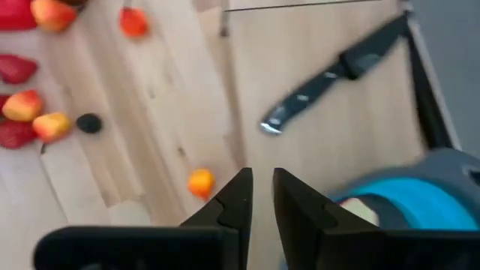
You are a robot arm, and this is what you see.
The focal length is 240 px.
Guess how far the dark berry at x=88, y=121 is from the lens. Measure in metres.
0.26 m
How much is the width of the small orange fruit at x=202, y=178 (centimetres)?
3 cm
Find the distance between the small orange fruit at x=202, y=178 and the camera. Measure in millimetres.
266 mm
